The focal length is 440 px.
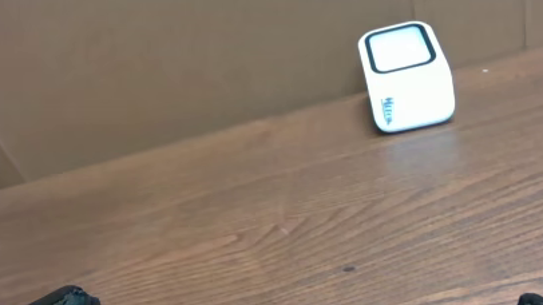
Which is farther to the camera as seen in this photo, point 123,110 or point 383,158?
point 123,110

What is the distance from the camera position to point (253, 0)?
57.0 centimetres

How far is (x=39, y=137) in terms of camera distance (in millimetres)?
691

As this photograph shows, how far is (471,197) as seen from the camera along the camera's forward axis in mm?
358

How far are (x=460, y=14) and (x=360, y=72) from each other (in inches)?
5.98

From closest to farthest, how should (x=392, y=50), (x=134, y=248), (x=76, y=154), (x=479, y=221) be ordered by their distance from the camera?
(x=479, y=221) → (x=134, y=248) → (x=392, y=50) → (x=76, y=154)

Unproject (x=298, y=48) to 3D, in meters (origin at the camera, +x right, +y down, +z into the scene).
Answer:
(0.039, -0.142, 0.598)

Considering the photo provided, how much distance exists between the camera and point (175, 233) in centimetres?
44.4

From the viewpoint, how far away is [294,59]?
1.987 feet

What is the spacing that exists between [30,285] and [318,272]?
29.4 cm

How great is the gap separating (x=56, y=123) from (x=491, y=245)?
620mm

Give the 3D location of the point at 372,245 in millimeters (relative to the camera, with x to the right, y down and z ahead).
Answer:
(82, 75, 344)

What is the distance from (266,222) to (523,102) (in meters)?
0.313

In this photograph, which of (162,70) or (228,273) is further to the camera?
(162,70)

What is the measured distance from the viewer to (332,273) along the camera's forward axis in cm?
33.2

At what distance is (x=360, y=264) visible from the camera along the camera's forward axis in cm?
33.1

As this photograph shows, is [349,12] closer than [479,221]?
No

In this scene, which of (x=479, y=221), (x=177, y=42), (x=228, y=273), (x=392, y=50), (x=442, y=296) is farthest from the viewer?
(x=177, y=42)

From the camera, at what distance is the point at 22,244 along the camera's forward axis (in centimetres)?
51.8

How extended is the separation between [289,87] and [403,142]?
0.709ft

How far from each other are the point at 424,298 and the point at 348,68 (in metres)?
0.389

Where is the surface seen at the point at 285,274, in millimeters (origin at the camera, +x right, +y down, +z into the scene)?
(12, 98, 346)

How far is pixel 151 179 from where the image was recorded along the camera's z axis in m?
0.565
